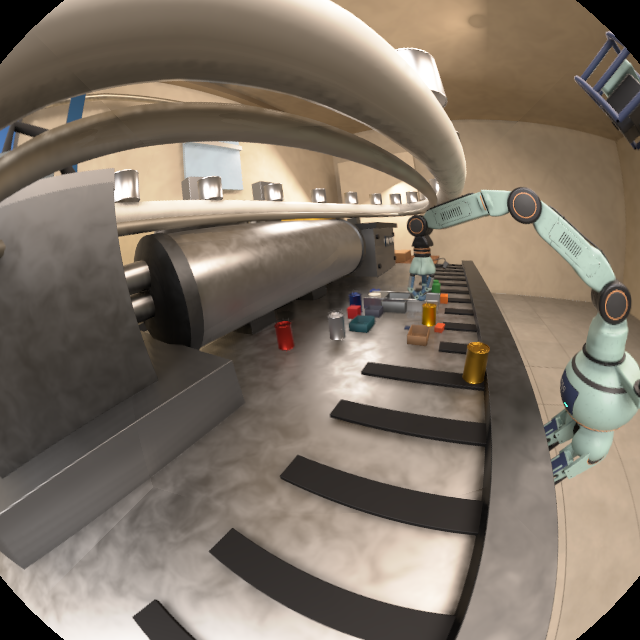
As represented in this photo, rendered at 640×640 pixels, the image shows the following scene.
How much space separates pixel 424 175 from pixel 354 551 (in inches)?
202.92

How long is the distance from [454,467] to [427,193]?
0.759 metres

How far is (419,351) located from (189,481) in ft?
2.384

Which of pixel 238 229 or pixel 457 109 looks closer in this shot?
pixel 238 229

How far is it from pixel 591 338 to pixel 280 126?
2.879ft

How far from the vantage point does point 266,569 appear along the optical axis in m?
0.204

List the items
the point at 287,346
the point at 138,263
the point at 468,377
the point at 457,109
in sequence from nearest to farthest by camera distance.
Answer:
the point at 468,377
the point at 138,263
the point at 287,346
the point at 457,109

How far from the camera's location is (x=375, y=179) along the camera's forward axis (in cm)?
376.4

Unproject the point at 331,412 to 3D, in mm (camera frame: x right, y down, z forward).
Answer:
(26, 207, 526)

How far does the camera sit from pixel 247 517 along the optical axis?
0.297 metres

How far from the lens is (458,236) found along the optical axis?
3996 millimetres

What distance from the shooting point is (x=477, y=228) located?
3747 millimetres

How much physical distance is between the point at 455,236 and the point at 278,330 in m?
4.479

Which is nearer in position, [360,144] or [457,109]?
[360,144]

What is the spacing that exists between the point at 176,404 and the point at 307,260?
0.871m

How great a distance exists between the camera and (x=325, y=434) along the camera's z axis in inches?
18.79

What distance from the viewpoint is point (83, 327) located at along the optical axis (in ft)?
1.082

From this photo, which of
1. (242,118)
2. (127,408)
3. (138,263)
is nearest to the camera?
(242,118)

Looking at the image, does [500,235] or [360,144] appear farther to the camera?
[500,235]

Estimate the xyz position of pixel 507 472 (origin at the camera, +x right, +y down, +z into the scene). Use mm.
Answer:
(290, 236, 252)

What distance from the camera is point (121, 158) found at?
4.440 ft

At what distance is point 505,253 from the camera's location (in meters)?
3.612

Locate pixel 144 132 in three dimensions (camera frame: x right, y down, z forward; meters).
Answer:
(-0.145, -0.155, 0.125)
